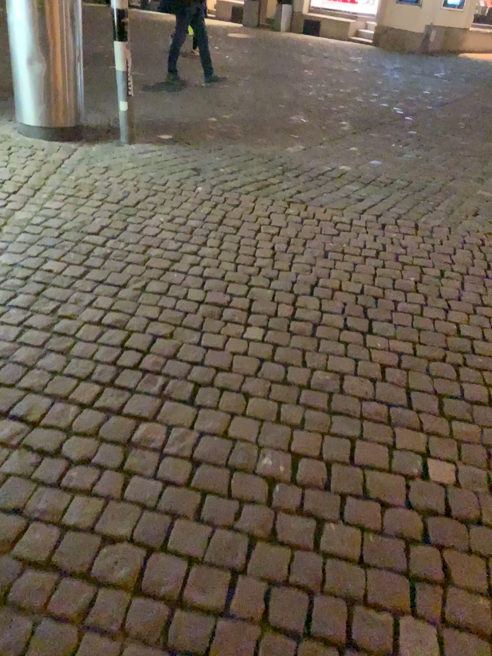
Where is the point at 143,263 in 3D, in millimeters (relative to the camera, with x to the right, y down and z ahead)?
(-495, -278, 2652)

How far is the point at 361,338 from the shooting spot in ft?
7.41

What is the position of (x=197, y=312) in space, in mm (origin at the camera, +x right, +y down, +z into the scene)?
(-204, -35, 2322)

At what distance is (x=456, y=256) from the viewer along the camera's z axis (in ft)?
9.97

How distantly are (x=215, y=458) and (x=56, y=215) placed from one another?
198 cm

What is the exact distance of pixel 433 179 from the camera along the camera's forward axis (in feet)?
14.0

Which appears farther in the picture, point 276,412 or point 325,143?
point 325,143

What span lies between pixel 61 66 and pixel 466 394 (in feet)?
11.6

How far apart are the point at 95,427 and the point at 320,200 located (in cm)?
250

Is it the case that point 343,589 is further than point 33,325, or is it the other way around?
point 33,325

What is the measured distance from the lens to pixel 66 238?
281cm

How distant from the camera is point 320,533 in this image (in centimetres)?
143

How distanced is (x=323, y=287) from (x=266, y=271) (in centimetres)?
30

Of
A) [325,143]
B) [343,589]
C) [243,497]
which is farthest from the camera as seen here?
[325,143]

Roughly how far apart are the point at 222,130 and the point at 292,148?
0.70m

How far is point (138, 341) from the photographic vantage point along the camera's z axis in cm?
211

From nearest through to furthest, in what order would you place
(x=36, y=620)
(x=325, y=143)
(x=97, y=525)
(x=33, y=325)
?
(x=36, y=620)
(x=97, y=525)
(x=33, y=325)
(x=325, y=143)

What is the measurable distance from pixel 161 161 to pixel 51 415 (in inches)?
109

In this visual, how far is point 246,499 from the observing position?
151 centimetres

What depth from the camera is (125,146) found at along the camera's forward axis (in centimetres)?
425

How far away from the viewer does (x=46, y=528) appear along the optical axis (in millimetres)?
1379

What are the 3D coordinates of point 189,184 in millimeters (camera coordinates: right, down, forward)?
(-378, -930, 3709)

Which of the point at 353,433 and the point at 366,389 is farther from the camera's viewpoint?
the point at 366,389
